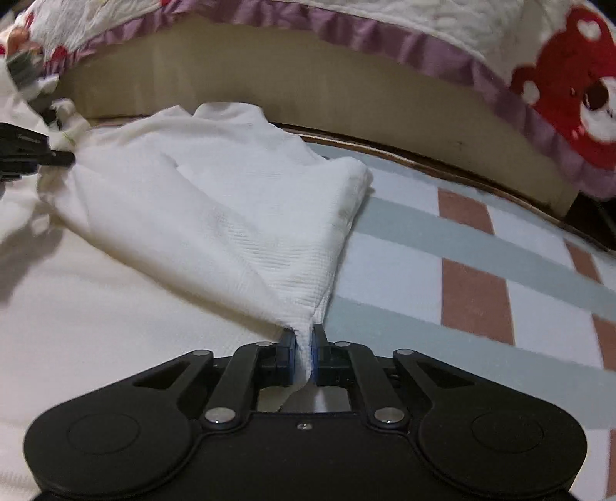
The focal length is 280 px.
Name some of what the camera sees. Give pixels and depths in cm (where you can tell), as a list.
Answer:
- quilt (558, 89)
- checked cloth (477, 269): 25.0 cm

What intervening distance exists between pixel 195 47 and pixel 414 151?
387 mm

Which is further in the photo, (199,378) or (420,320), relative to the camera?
(420,320)

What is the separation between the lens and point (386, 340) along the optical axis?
0.199 m

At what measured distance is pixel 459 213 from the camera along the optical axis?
0.309 metres

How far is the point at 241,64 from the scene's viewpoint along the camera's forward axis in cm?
35.6

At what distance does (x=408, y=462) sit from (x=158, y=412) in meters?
0.053

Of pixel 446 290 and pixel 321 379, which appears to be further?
pixel 446 290

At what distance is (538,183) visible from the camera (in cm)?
33.3

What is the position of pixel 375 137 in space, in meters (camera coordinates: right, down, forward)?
(0.106, -0.192, 0.390)

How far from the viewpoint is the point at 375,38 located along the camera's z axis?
0.263 meters

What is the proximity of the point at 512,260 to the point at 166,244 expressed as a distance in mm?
334

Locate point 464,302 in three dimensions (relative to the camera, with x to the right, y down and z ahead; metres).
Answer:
(0.141, 0.032, 0.224)

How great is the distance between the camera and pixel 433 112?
332mm

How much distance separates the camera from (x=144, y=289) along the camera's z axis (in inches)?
6.73

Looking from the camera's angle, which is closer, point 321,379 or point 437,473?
point 437,473

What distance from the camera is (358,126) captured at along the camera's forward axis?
388 mm

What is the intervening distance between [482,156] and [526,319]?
0.260 m
